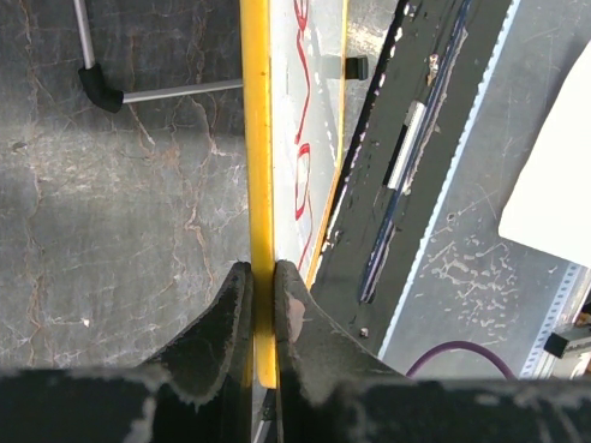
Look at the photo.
Is the spot at [503, 109] nearer the camera than the spot at [521, 197] is?
[A] Yes [B] No
=> A
Is the spot at [381, 78] nearer the camera than the spot at [112, 341] is?
[A] Yes [B] No
=> B
Is the spot at [178, 137] nearer the camera than the spot at [411, 291] is?
[A] No [B] Yes
=> B
